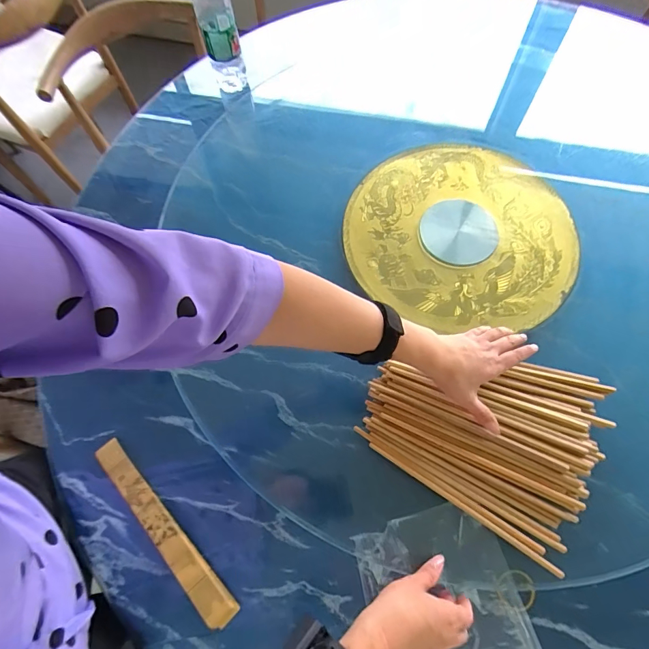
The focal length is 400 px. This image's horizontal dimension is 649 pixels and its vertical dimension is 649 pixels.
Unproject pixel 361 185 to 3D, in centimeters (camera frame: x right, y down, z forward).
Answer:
(6.3, -23.8, 67.7)

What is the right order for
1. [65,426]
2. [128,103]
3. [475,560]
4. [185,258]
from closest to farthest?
[185,258], [475,560], [65,426], [128,103]

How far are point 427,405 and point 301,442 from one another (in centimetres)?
17.9

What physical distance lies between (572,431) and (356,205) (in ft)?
1.47

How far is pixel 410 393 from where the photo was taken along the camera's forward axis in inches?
20.14

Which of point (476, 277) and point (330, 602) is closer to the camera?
point (330, 602)

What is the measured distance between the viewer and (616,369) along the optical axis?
1.860ft

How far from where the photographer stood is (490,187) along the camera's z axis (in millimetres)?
680

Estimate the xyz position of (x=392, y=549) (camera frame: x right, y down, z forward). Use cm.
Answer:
(8.2, 27.3, 48.3)

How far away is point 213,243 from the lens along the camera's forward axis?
275 mm

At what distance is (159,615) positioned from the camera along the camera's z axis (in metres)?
0.48

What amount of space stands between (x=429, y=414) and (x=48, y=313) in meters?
0.42

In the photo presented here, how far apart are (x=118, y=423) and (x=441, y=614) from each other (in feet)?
1.52

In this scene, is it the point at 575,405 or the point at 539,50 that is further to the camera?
the point at 539,50

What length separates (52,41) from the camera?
1.27m

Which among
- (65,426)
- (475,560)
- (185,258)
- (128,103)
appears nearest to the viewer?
(185,258)

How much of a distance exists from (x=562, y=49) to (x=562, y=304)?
1420 millimetres

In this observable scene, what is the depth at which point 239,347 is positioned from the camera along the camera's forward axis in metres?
0.33

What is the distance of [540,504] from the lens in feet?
1.55

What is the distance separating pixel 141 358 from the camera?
28.4 centimetres

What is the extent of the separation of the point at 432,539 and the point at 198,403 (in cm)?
35.6

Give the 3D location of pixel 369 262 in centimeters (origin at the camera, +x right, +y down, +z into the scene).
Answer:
(7.0, -9.7, 62.3)

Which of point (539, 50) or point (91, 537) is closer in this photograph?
point (91, 537)
